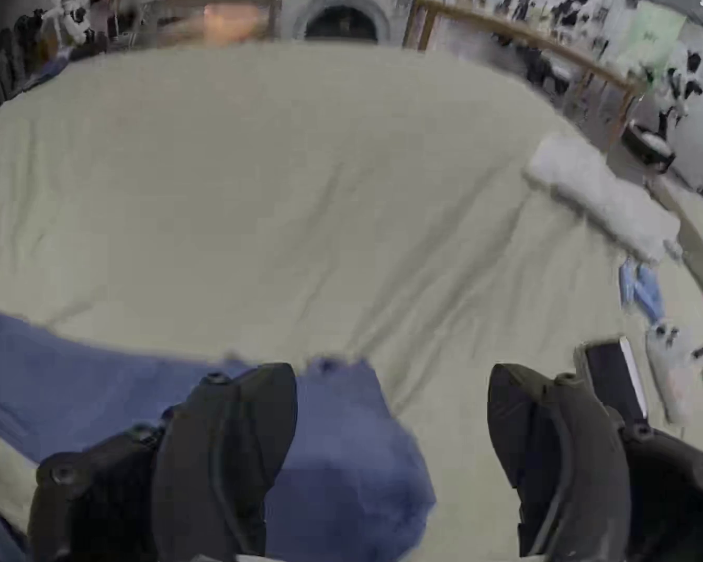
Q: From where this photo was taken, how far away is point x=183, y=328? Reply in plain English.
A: The camera is 9.3 inches from point x=183, y=328.
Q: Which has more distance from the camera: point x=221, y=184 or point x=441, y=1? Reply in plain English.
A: Point x=441, y=1 is deeper.
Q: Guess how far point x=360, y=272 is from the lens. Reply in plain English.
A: About 11.1 inches from the camera.
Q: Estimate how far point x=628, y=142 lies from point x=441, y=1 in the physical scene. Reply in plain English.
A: Just about 119.7 inches.
